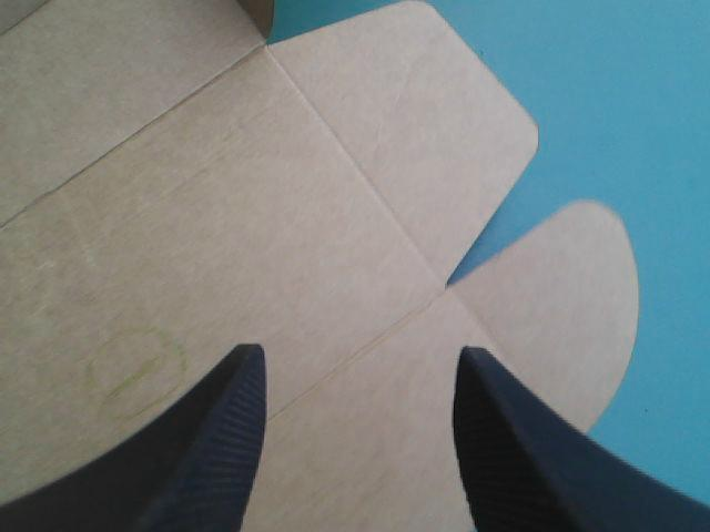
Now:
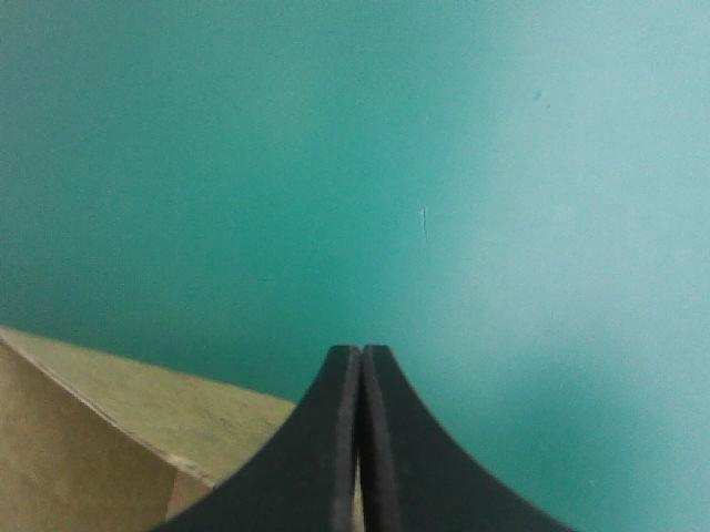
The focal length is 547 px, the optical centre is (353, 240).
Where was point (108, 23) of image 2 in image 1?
out of view
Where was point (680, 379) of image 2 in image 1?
[662, 179]
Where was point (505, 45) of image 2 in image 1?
out of view
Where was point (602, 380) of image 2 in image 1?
[615, 177]
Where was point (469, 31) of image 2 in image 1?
out of view
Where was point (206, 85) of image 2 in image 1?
out of view
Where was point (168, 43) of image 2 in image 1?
out of view
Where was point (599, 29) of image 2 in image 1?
out of view
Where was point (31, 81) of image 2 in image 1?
out of view
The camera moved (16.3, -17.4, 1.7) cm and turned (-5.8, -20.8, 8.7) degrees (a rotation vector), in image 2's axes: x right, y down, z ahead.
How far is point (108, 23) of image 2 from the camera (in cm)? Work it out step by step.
Same point in image 1: out of view, so can't triangulate
Depth by eye ~ 44.7 cm
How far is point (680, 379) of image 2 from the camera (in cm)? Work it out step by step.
Same point in image 1: (662, 179)
Lens distortion: small
Corrected for the turn = (662, 179) rotated by (5.8, 20.8, -8.7) degrees = (999, 5)
Parallax in y = 5 - 379 = -374 px
Pixels from centre = 5 - 240 = -235 px
Depth = (focal length * move down - pixels from centre * move ahead) / parallax = (547 * (-17.4) - (-235) * 1.7) / (-374) = (-9517.8 - (-399.5)) / (-374) = -9118.3 / (-374) = 24.4 cm
